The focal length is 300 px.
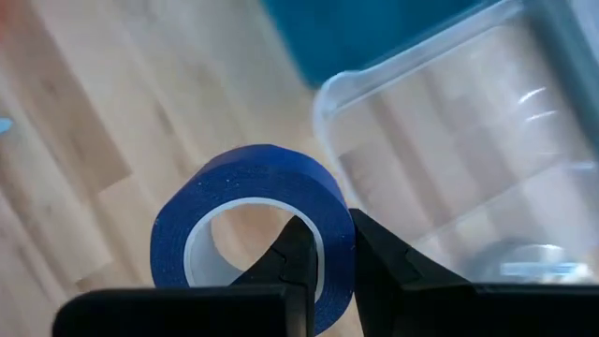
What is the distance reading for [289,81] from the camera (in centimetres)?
22.7

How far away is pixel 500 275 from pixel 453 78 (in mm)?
160

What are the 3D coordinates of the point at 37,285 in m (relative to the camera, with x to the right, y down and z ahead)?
(-0.199, 0.086, 0.222)

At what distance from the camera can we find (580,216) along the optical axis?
241mm

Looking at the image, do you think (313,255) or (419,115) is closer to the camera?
(313,255)

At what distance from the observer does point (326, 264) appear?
8.8 cm

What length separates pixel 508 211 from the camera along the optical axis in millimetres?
238

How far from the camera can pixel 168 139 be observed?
0.22 m

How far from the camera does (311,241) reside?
7.8 centimetres

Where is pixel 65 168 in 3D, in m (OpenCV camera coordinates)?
(-0.178, 0.000, 0.221)

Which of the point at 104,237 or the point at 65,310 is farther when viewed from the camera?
the point at 104,237

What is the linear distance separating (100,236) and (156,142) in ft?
0.27

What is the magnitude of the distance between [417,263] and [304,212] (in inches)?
1.29

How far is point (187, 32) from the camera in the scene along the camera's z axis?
0.730ft

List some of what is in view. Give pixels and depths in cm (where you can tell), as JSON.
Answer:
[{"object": "clear bin", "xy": [467, 160]}, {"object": "blue tape roll", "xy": [248, 229], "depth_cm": 22.9}]

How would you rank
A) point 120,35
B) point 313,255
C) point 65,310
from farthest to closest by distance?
point 120,35, point 313,255, point 65,310

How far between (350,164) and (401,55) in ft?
0.30

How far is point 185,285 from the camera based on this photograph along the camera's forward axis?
9.0cm
